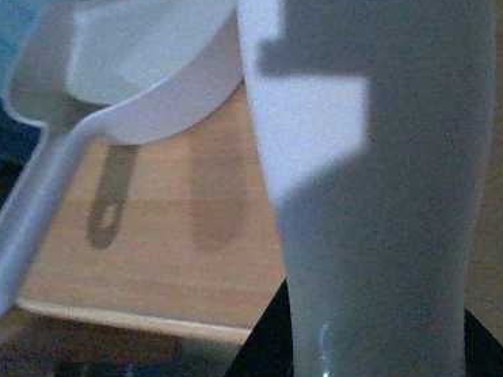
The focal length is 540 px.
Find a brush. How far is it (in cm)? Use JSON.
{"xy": [354, 168], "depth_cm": 6.8}
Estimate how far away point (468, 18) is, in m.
0.069
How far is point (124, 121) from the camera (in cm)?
34.9
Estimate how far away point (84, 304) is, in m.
0.375
